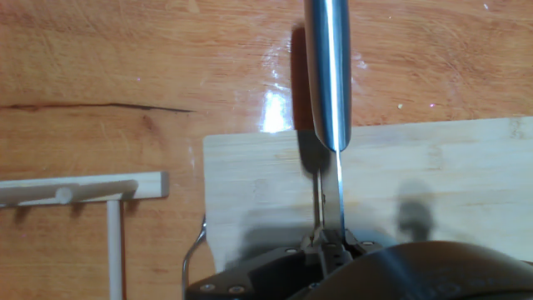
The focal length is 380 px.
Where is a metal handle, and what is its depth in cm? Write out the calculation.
Pixel: (328, 95)
Edges: (309, 76), (350, 74)
Apparent span = sqrt((350 - 309)^2 + (76 - 74)^2) = 41 px
True span ≈ 1.9 cm
Depth = focal length * true span / apparent span = 380 * 1.9 / 41 = 17.6 cm
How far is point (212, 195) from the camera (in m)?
0.285
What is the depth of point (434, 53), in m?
0.309
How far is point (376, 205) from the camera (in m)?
0.284
